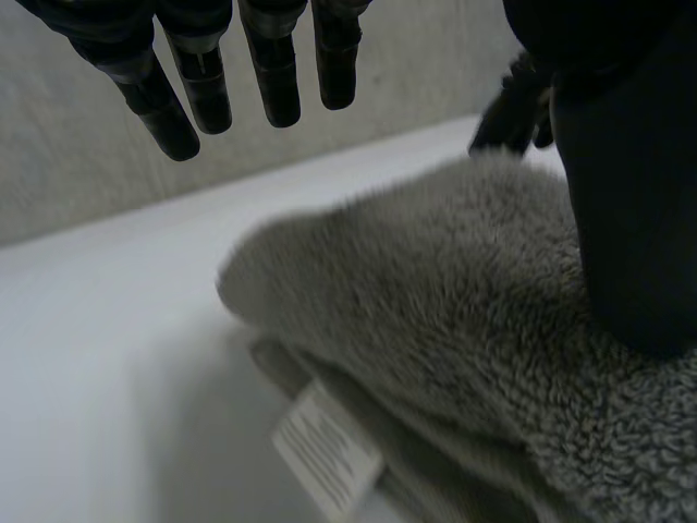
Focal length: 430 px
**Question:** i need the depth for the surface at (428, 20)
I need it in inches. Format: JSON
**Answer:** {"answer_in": 30.8}

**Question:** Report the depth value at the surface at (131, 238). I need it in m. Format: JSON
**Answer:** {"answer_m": 0.536}

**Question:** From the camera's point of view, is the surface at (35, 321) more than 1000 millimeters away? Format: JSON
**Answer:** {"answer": false}

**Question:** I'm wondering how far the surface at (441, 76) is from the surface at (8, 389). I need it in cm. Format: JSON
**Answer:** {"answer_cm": 82.1}

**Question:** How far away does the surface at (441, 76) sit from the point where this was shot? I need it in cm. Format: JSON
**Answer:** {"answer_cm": 83.6}

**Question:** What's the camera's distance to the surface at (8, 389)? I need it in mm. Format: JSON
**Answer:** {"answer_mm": 333}

